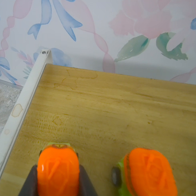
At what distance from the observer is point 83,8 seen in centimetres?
32.3

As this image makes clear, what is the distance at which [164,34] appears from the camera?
0.354 m

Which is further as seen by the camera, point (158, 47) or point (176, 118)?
point (158, 47)

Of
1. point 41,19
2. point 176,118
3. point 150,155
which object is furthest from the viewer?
point 41,19

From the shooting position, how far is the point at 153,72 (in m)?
0.430

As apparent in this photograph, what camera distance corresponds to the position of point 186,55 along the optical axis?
0.386 metres

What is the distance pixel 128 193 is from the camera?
10.1 cm

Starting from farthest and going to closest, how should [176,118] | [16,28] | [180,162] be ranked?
[16,28] > [176,118] > [180,162]

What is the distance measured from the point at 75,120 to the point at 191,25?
1.060ft

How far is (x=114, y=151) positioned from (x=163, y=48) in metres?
0.318

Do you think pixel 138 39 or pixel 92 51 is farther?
pixel 92 51

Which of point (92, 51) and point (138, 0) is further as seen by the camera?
point (92, 51)

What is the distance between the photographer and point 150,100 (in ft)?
0.592

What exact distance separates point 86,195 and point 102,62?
1.269ft

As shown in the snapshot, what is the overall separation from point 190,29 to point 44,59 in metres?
0.321

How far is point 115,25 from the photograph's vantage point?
0.347 metres

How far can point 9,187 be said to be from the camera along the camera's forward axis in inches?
3.78

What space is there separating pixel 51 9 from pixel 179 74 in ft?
1.207

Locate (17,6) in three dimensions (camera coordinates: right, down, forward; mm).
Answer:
(-219, -240, 324)

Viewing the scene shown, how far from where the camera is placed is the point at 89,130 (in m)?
0.141

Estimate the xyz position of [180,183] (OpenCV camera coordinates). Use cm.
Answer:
(6.2, 6.5, 13.4)

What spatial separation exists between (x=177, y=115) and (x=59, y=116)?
126mm

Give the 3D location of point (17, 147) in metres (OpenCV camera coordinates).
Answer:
(-0.076, 0.045, 0.114)
